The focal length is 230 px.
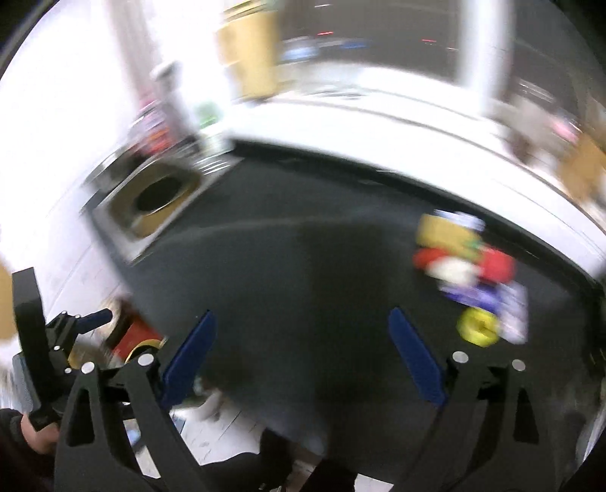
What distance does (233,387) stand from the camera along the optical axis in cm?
28.9

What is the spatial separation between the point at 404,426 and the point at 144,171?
1075mm

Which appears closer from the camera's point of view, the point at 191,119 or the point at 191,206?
the point at 191,206

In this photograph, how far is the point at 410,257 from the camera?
385mm

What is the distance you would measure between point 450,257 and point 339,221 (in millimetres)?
221

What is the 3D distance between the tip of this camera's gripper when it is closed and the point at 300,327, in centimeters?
22.5

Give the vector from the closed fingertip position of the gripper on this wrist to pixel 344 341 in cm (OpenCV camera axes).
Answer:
(5.7, 10.0, 18.9)

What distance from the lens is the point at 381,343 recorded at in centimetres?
30.7

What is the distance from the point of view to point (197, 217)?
505 mm

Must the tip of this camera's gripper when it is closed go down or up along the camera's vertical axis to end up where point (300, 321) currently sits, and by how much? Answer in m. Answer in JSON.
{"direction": "down", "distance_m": 0.076}

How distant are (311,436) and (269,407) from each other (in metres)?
0.074

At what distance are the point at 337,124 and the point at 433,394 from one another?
20.08 inches

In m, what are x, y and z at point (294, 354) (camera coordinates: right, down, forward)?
(-0.015, 0.155, 0.315)

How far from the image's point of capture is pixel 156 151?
2.506ft

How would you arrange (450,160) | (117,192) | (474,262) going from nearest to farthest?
(474,262) < (450,160) < (117,192)

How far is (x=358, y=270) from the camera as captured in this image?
15.12 inches

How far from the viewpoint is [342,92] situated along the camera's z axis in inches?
16.70

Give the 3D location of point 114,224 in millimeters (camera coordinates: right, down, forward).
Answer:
(-588, -75, 541)

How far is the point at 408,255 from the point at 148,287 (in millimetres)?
518

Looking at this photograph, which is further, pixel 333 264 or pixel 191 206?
pixel 191 206

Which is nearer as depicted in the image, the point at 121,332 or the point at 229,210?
the point at 229,210

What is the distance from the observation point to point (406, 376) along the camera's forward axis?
27.3 cm

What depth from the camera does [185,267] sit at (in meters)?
0.424

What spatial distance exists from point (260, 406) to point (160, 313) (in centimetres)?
25.3

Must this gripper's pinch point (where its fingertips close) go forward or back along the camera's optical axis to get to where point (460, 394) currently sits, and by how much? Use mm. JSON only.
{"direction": "back", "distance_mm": 79}

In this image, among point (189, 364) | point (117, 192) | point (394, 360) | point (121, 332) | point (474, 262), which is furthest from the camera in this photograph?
point (121, 332)

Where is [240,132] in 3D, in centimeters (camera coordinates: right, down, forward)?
(-19.5, -35.2, 62.6)
